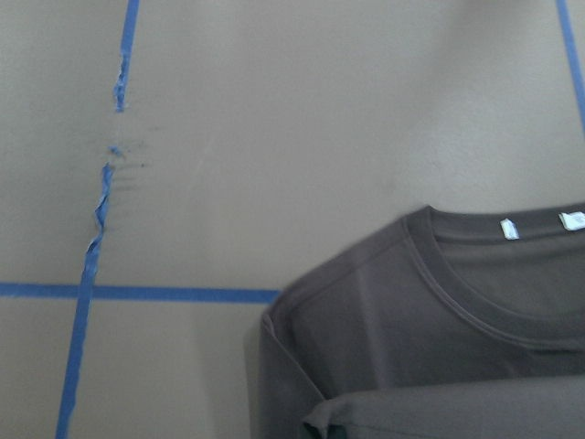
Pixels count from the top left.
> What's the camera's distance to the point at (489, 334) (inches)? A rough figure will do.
12 inches.
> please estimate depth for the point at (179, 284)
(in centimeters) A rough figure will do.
31 centimeters.
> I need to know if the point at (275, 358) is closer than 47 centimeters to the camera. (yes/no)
Yes.
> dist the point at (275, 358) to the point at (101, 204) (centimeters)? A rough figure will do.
17 centimeters.
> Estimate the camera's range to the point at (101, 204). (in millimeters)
324 millimeters.
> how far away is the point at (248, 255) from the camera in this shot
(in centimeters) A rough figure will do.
32 centimeters.
